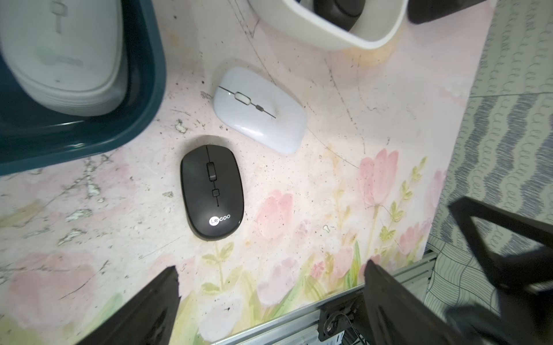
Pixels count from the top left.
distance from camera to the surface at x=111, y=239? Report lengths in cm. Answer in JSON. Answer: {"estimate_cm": 18.2}
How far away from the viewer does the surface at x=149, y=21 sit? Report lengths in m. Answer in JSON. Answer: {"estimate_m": 0.110}
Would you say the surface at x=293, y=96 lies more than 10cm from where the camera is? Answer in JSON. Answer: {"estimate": true}
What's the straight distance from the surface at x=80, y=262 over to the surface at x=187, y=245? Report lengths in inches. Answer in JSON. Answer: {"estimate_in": 3.5}
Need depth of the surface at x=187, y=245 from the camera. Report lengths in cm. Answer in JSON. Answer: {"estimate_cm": 21.8}
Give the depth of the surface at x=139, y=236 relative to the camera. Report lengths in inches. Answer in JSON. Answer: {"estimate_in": 7.6}
